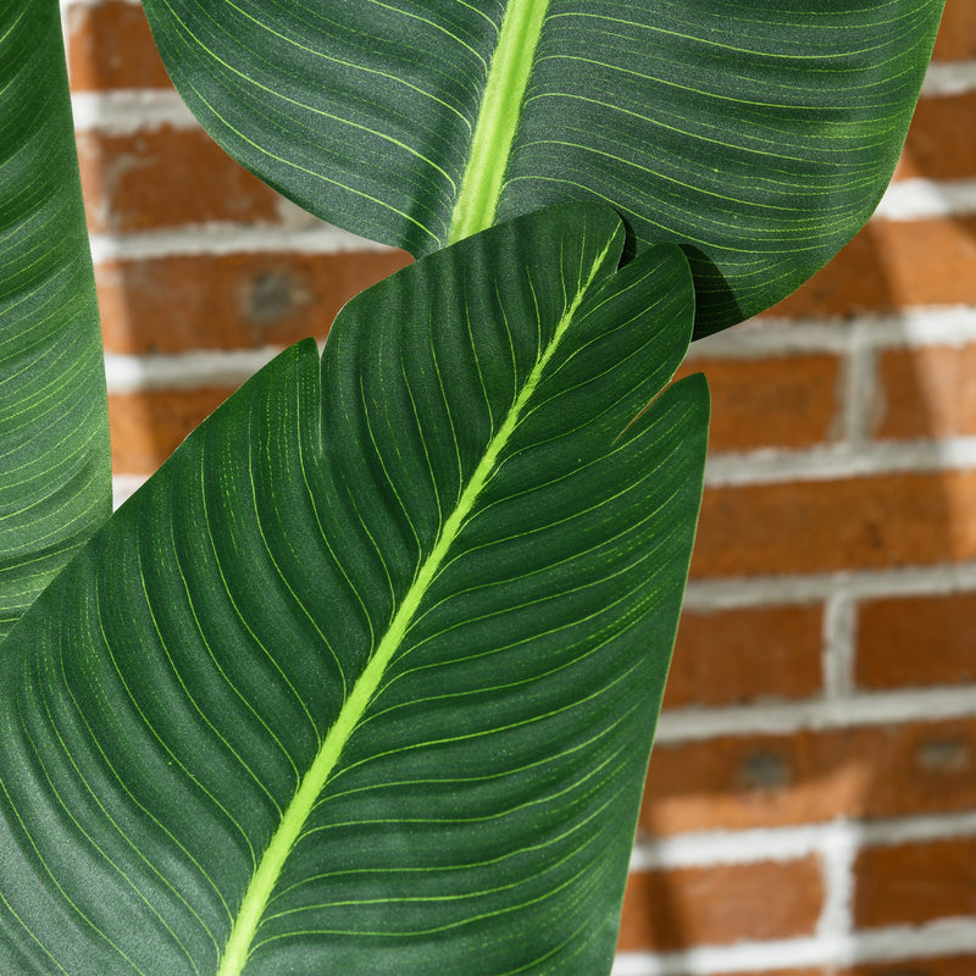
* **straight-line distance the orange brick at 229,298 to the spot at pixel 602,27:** 35.2 centimetres
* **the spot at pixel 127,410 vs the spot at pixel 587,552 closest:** the spot at pixel 587,552
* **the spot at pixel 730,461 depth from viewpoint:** 88.8 centimetres
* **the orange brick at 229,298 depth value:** 85.9 centimetres
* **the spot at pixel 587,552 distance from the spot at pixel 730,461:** 34.9 centimetres
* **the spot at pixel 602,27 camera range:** 57.9 centimetres
